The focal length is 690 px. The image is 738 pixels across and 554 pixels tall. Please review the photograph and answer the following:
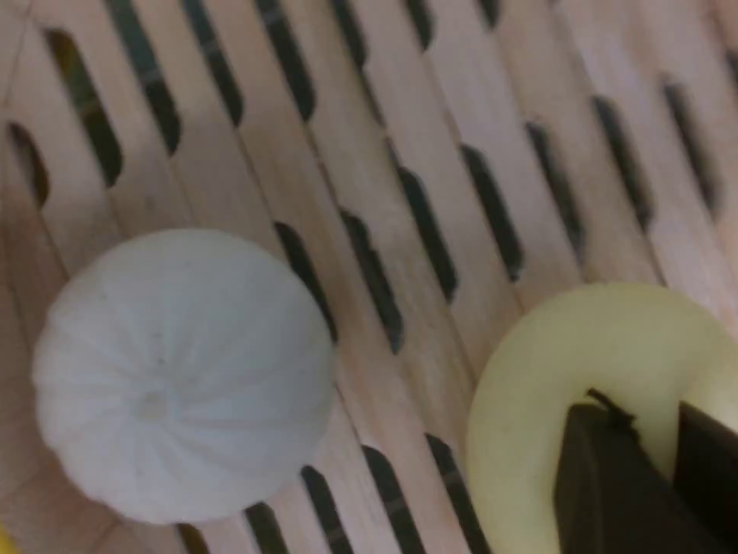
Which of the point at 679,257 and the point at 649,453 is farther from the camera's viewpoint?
the point at 679,257

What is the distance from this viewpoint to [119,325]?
11.2cm

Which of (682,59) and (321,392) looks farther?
(682,59)

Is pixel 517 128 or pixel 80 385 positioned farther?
pixel 517 128

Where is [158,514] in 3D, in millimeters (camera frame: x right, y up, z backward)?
(-34, -39, -113)

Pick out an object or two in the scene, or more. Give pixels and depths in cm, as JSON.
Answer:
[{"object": "pale yellow bun", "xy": [539, 377], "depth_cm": 11.2}, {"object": "cream-white bun", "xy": [181, 377], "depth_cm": 10.9}]

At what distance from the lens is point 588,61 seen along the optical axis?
0.474 feet

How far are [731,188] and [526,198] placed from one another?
0.042 meters

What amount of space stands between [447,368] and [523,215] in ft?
0.117

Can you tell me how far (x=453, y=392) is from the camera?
0.145 metres

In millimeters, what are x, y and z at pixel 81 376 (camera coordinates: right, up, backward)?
(-47, -16, -112)

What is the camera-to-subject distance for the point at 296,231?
0.145 m

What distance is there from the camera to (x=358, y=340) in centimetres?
14.4

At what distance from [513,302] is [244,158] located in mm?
63

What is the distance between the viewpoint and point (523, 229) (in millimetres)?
145

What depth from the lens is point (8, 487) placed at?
0.116 metres

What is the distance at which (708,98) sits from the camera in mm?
145

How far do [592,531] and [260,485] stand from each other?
0.176 ft
